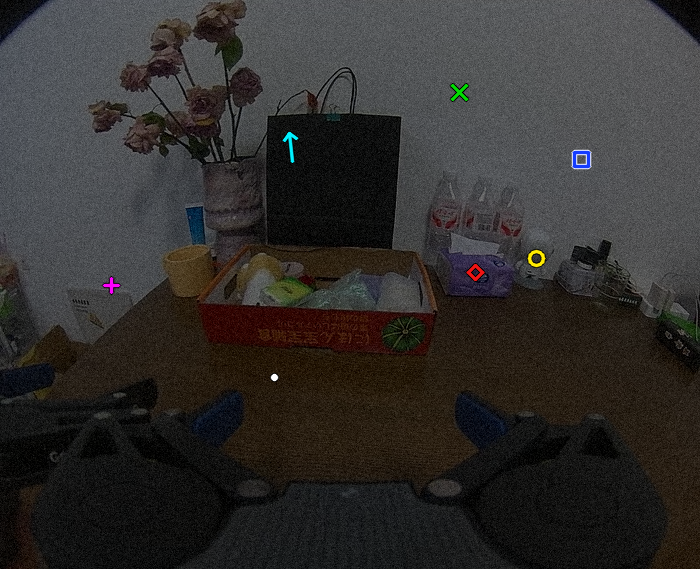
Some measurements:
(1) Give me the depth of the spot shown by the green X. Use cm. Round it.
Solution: 54 centimetres
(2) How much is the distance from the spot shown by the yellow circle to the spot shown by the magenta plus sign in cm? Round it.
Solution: 128 centimetres
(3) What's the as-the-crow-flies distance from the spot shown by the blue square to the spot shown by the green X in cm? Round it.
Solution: 33 centimetres
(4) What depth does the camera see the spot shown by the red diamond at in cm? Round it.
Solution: 58 centimetres
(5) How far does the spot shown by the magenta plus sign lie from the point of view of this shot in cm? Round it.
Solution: 92 centimetres
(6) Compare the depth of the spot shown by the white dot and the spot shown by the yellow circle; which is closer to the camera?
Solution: the spot shown by the white dot
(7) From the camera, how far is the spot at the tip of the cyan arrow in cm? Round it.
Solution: 53 centimetres
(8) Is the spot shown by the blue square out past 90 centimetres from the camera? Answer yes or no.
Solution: no
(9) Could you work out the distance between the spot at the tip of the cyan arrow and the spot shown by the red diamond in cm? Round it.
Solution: 43 centimetres
